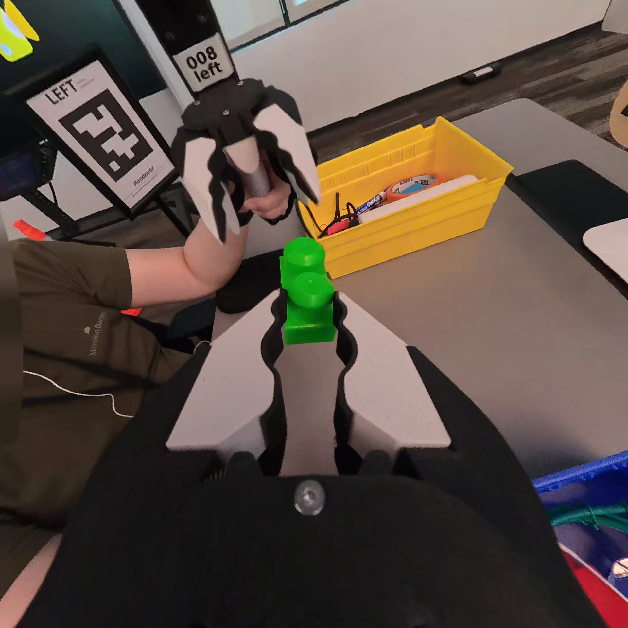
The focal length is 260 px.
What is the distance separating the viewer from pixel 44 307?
14.13 inches

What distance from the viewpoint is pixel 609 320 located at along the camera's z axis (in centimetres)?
30.9

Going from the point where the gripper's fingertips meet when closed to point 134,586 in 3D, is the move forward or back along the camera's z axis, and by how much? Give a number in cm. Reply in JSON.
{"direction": "back", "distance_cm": 11.3}

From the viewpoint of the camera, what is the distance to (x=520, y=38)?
2.185 meters

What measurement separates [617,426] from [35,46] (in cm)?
183.4

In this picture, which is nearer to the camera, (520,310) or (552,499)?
(552,499)

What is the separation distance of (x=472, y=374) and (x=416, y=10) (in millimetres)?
2978

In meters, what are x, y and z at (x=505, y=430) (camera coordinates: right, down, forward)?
(0.203, 0.124, 0.280)

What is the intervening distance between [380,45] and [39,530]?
10.295 ft

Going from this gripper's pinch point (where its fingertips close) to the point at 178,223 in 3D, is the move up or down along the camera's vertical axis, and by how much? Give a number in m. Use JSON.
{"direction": "up", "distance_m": 0.294}

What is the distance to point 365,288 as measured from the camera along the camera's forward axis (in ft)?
1.433

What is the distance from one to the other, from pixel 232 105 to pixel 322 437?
1.141 feet

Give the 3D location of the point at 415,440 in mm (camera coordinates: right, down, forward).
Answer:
(25, 31, 64)

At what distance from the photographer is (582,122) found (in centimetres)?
161.1

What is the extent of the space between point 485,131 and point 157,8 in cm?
66.4

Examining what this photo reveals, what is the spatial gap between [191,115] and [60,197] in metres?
3.498

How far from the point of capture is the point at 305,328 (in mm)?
150

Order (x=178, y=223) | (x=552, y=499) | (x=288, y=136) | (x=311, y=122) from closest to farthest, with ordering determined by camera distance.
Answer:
1. (x=288, y=136)
2. (x=552, y=499)
3. (x=178, y=223)
4. (x=311, y=122)

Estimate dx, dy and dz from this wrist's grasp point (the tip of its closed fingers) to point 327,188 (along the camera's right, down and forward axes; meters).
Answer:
(0.030, -0.241, 0.382)

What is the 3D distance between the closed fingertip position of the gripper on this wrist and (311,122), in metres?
2.942

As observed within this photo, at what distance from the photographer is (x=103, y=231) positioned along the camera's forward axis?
272.0 centimetres

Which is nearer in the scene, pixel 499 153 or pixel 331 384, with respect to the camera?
pixel 331 384

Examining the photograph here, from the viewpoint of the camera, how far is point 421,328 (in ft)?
1.215

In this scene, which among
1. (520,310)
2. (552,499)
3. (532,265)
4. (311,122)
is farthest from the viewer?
(311,122)

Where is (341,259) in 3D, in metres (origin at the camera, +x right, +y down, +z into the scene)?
(0.045, -0.088, 0.427)

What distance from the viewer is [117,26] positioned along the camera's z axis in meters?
0.930

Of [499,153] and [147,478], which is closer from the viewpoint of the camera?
[147,478]
